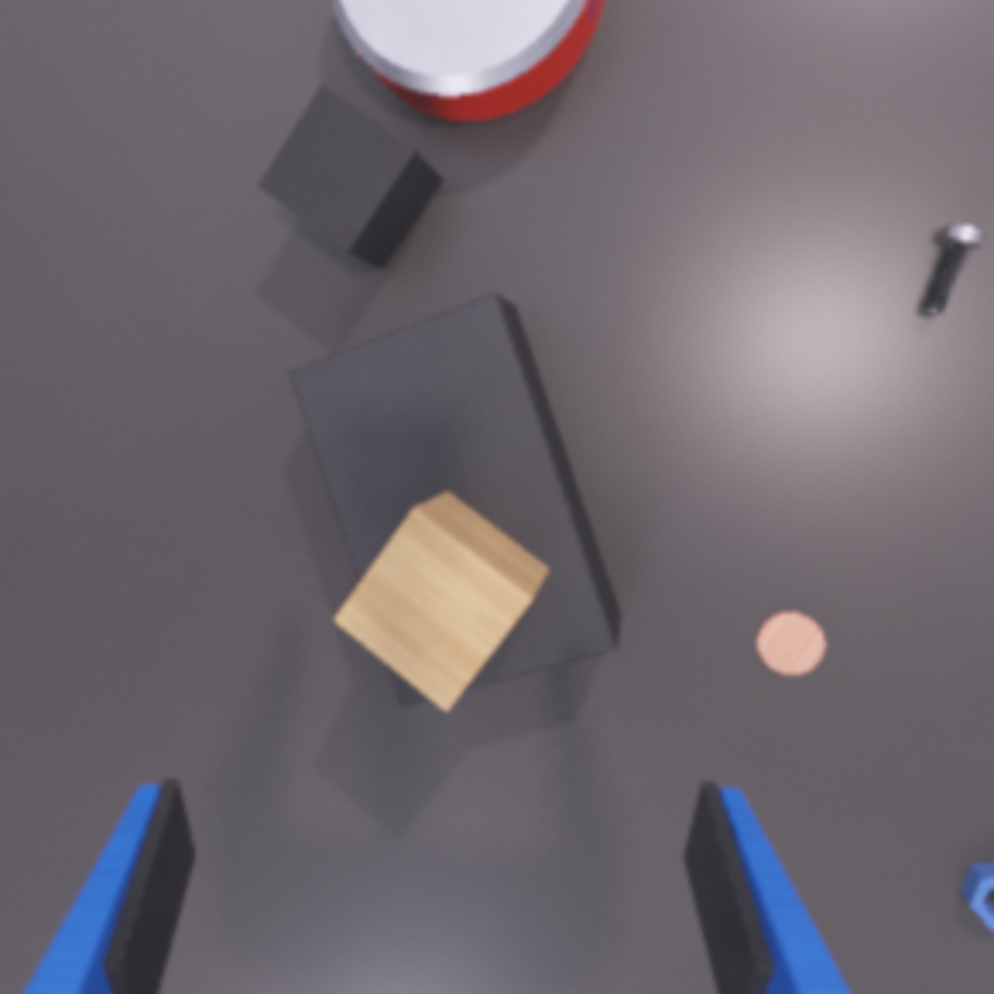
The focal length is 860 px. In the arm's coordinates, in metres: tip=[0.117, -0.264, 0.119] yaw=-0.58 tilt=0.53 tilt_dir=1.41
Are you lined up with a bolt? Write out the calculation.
Bolt: pixel (951, 262)
Going straight down, the gripper lands at: (543, 607)
Offset right in the image ≈ 0.115 m
Offset up in the image ≈ 0.103 m
Image right, in the arm's axes = (cos(yaw), sin(yaw)) = (cos(-0.58), sin(-0.58)) = (0.836, -0.548)
Image up, in the arm's axes = (-sin(yaw), cos(yaw)) = (0.548, 0.836)
Move = offset right * image right + offset up * image up = 0.115 * (0.836, -0.548) + 0.103 * (0.548, 0.836) = (0.153, 0.023) m
Goal = tip + move = (0.117, -0.264) + (0.153, 0.023) = (0.270, -0.241) m
Length of the move = sqrt(0.153^2 + 0.023^2) = 0.155 m
Lined up (within 0.02 m)? 0.155 >= 0.02, so no
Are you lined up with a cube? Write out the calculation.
Cube: pixel (440, 598)
Going straight down, the gripper lands at: (543, 607)
Offset right in the image ≈ -0.021 m
Offset up in the image ≈ 0.010 m
Image right, in the arm's axes = (cos(yaw), sin(yaw)) = (cos(-0.58), sin(-0.58)) = (0.836, -0.548)
Image up, in the arm's axes = (-sin(yaw), cos(yaw)) = (0.548, 0.836)
Move = offset right * image right + offset up * image up = -0.021 * (0.836, -0.548) + 0.010 * (0.548, 0.836) = (-0.012, 0.020) m
Goal = tip + move = (0.117, -0.264) + (-0.012, 0.020) = (0.105, -0.244) m
Length of the move = sqrt((-0.012)^2 + 0.020^2) = 0.023 m
Lined up (within 0.02 m)? 0.023 >= 0.02, so no
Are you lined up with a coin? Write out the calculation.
Coin: pixel (790, 642)
Going straight down, the gripper lands at: (543, 607)
Offset right in the image ≈ 0.075 m
Offset up in the image ≈ -0.016 m
Image right, in the arm's axes = (cos(yaw), sin(yaw)) = (cos(-0.58), sin(-0.58)) = (0.836, -0.548)
Image up, in the arm's axes = (-sin(yaw), cos(yaw)) = (0.548, 0.836)
Move = offset right * image right + offset up * image up = 0.075 * (0.836, -0.548) + (-0.016) * (0.548, 0.836) = (0.054, -0.054) m
Goal = tip + move = (0.117, -0.264) + (0.054, -0.054) = (0.171, -0.318) m
Length of the move = sqrt(0.054^2 + (-0.054)^2) = 0.076 m
Lined up (within 0.02 m)? 0.076 >= 0.02, so no
